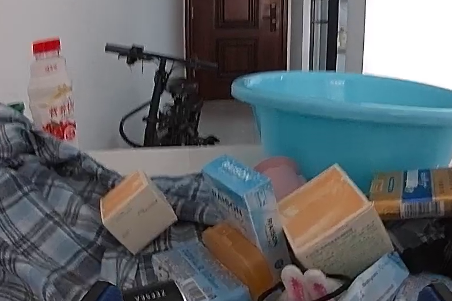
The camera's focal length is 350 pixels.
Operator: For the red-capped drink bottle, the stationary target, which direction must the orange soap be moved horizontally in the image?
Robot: left
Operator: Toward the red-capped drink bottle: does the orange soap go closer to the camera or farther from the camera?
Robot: farther
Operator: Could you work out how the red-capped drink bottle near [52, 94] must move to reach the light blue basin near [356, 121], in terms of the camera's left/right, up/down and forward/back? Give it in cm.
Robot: right 35.5, down 6.1, back 9.3
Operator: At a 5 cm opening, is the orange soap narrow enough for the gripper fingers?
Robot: Yes
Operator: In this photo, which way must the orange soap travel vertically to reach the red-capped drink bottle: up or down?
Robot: up
